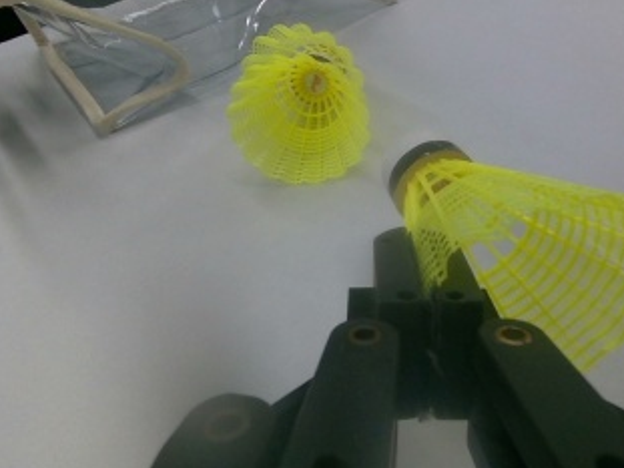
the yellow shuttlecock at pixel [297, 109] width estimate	0.063 m.
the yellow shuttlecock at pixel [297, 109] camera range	0.239 m.
